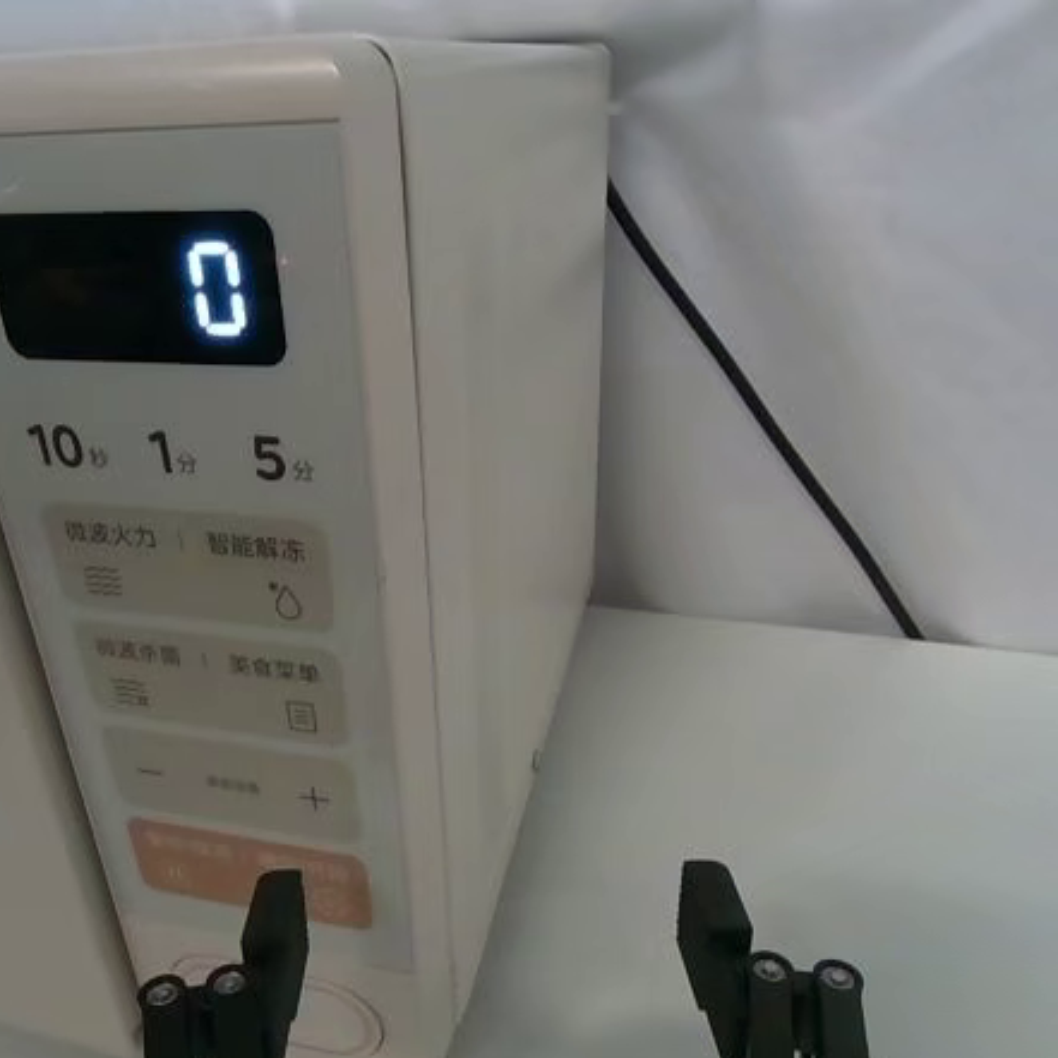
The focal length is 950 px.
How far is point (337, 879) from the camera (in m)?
0.21
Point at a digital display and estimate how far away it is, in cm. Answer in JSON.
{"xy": [94, 286], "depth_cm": 15.6}
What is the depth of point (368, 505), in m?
0.16
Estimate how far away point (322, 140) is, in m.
0.14
